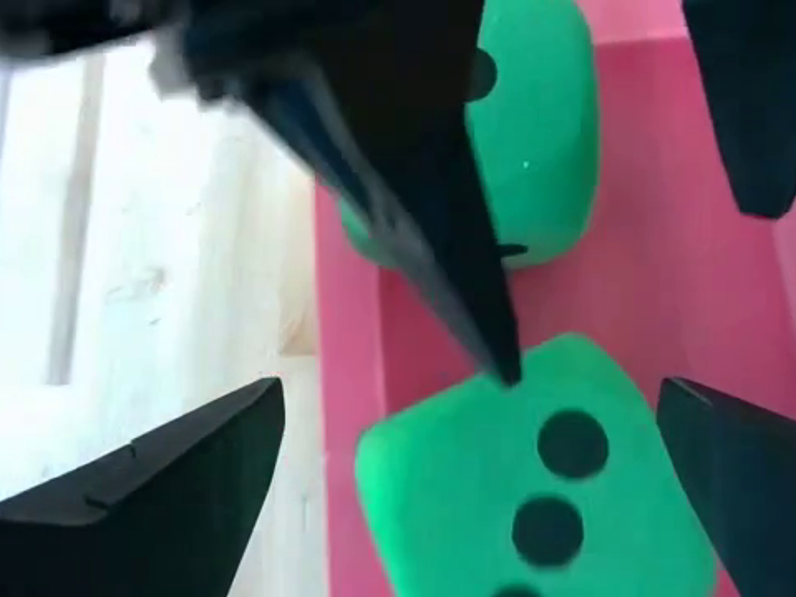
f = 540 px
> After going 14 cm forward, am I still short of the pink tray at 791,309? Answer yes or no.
No.
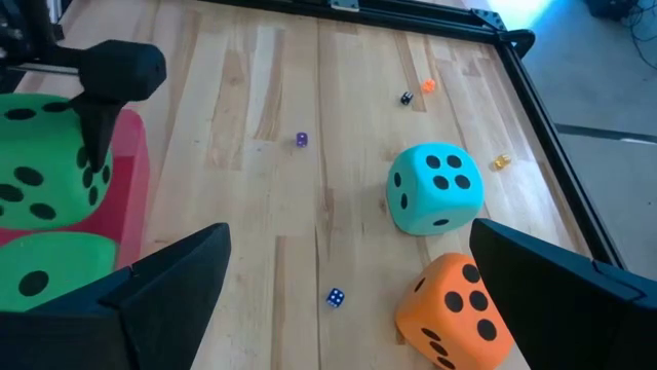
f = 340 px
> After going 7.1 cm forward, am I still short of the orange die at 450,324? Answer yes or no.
Yes.
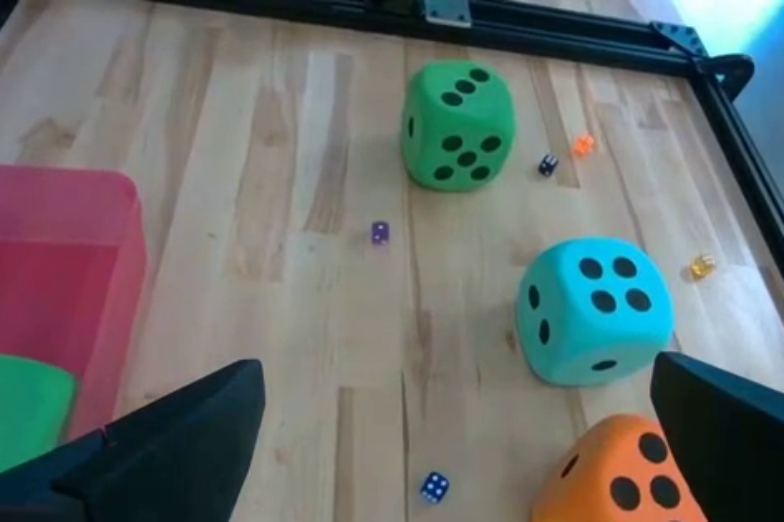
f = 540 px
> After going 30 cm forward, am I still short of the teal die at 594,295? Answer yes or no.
No.
